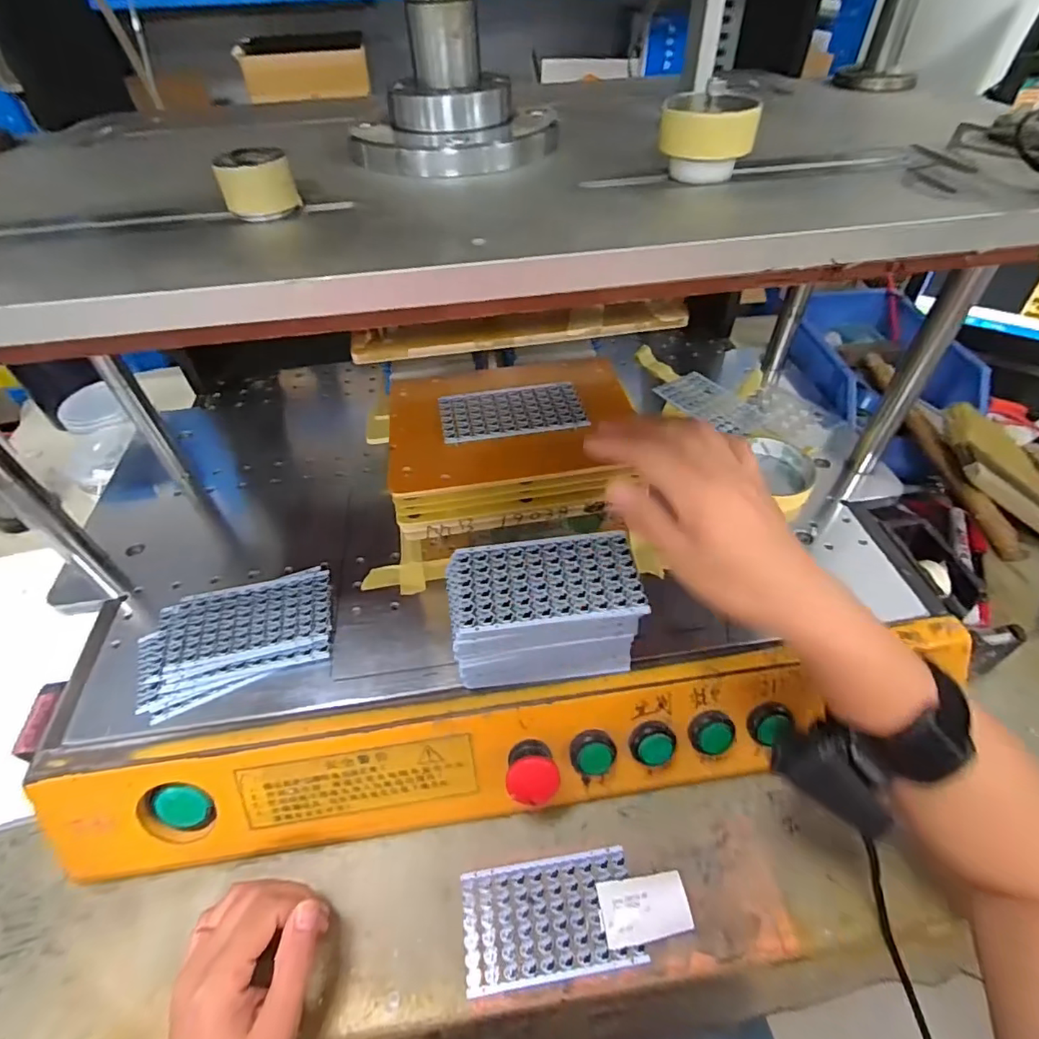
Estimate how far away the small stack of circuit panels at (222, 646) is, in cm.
40.8
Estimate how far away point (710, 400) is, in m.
0.59
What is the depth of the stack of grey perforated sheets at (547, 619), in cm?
36.9
